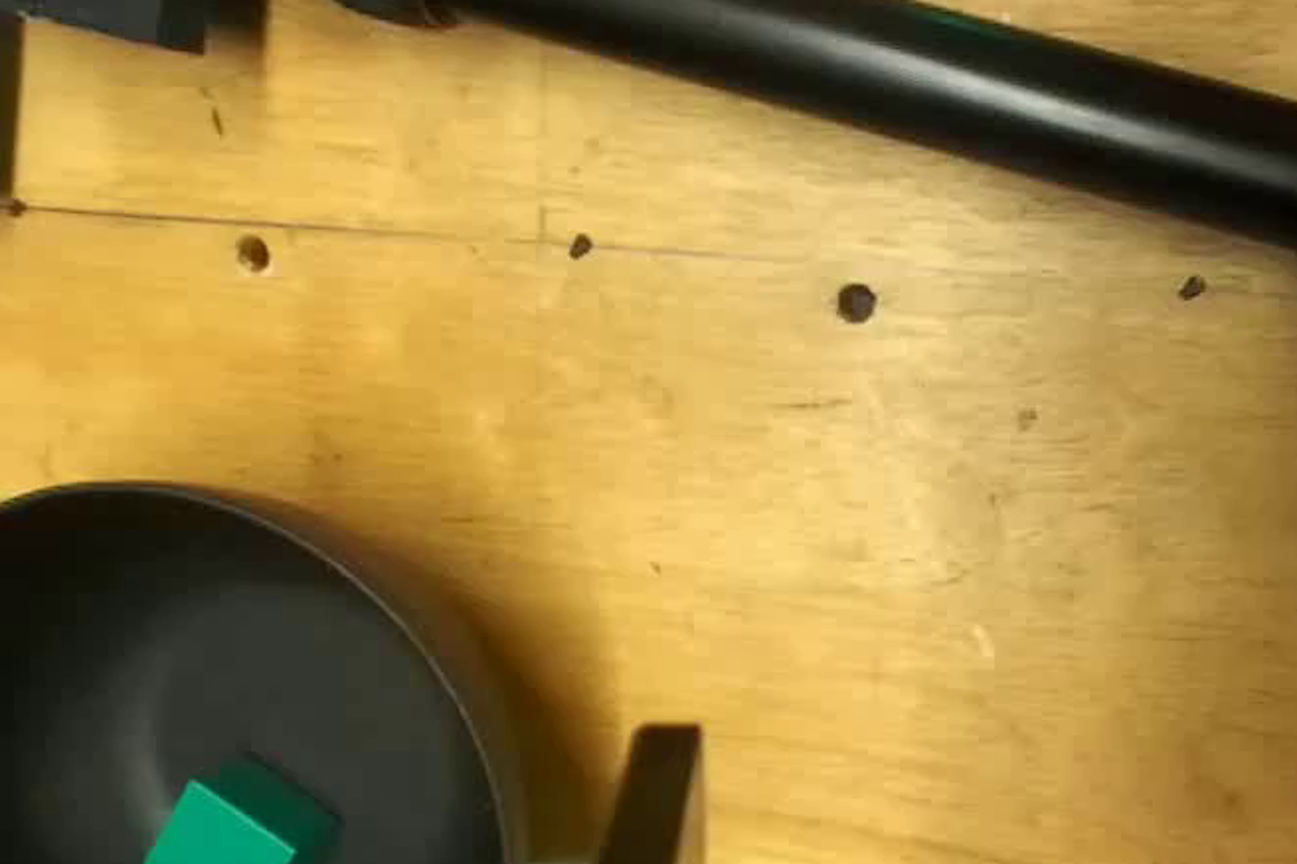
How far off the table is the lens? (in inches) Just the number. 13.6
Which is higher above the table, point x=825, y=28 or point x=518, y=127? point x=825, y=28
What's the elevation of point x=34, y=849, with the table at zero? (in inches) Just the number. 1.3
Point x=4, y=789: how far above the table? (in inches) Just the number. 1.4
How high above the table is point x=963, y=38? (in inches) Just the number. 1.1
